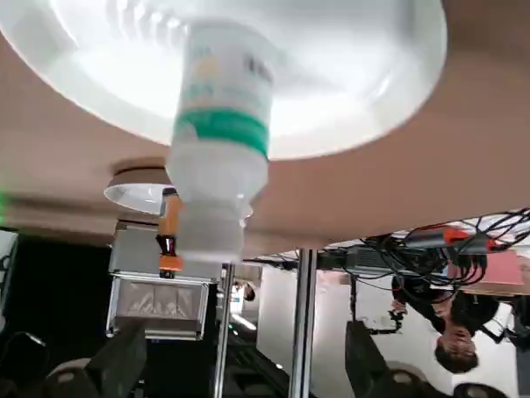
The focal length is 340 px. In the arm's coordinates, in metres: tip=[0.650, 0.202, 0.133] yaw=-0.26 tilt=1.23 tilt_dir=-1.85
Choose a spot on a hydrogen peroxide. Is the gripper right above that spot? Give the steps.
Hydrogen peroxide: pixel (218, 141)
Going straight down, the gripper lands at: (263, 75)
Offset right in the image ~ -0.014 m
Offset up in the image ~ 0.040 m (as if seen from straight overhead; perspective puts the point's pixel below the landing spot)
Image right, in the arm's axes = (cos(yaw), sin(yaw)) = (cos(-0.26), sin(-0.26)) = (0.966, -0.257)
Image up, in the arm's axes = (-sin(yaw), cos(yaw)) = (0.257, 0.966)
Move = offset right * image right + offset up * image up = -0.014 * (0.966, -0.257) + 0.040 * (0.257, 0.966) = (-0.003, 0.042) m
Goal = tip + move = (0.650, 0.202) + (-0.003, 0.042) = (0.647, 0.244) m
Distance to move = sqrt((-0.003)**2 + 0.042**2) = 0.042 m
Lined up (within 0.02 m)? 0.042 >= 0.02, so no
